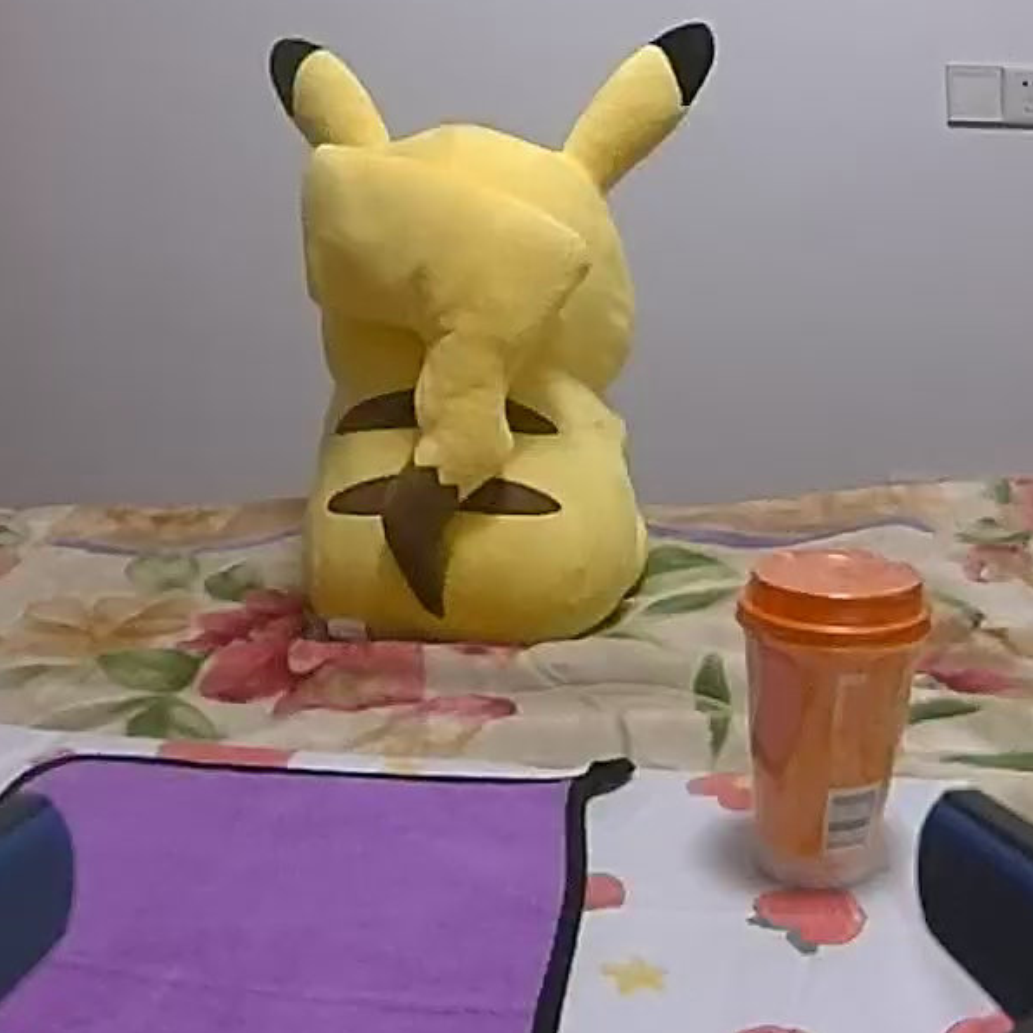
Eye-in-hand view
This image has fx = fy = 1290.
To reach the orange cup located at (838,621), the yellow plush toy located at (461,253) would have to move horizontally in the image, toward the right.
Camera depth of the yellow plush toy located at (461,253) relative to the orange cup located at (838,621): farther.
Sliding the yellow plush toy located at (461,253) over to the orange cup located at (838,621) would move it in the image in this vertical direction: down.
